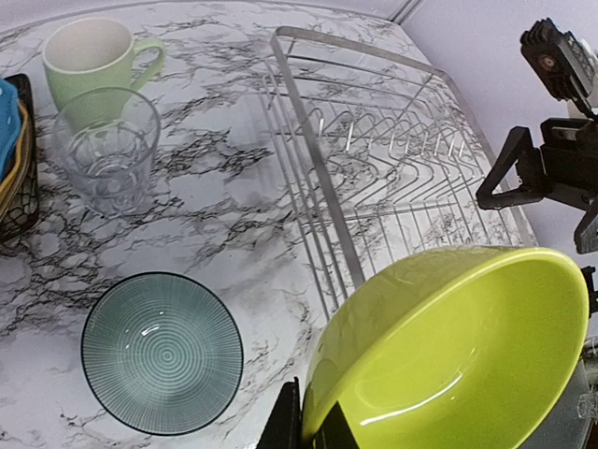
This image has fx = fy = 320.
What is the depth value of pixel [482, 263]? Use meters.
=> ~0.062 meters
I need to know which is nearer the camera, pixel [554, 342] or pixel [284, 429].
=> pixel [284, 429]
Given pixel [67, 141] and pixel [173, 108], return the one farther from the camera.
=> pixel [173, 108]
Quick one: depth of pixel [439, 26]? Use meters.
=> ~0.647 meters
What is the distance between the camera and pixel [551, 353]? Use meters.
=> ~0.095 meters
